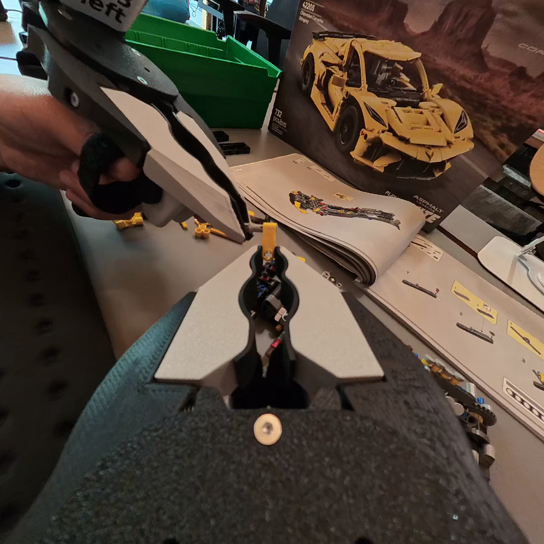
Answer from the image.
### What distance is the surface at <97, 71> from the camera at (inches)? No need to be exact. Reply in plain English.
Relative to the camera, the surface at <97, 71> sits at a depth of 5 inches.

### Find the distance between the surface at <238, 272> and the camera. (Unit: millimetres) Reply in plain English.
The z-distance from the camera to the surface at <238, 272> is 106 millimetres.

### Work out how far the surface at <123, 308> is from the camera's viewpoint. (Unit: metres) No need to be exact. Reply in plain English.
The camera sees the surface at <123, 308> at a depth of 0.18 metres.

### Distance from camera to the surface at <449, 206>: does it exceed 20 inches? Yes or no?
No.

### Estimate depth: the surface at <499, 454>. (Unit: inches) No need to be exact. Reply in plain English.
Relative to the camera, the surface at <499, 454> sits at a depth of 7 inches.

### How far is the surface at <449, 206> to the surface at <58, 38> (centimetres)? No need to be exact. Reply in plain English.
Measured point to point, the surface at <449, 206> and the surface at <58, 38> are 45 centimetres apart.

